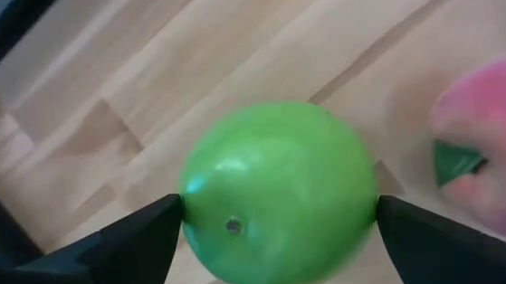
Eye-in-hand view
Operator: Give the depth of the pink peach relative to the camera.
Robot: Approx. 111 mm.
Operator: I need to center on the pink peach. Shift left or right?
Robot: Right.
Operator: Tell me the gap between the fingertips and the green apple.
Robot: Approx. 18 mm.
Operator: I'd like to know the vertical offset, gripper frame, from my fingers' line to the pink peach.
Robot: Up 15 mm.
